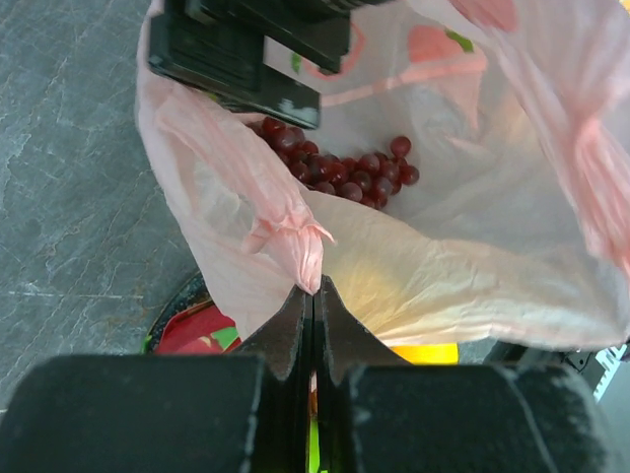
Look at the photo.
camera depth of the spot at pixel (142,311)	325 millimeters
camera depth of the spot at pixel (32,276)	302 millimeters
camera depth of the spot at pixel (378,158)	352 millimeters
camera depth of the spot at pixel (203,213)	194 millimeters
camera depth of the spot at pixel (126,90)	331 millimeters
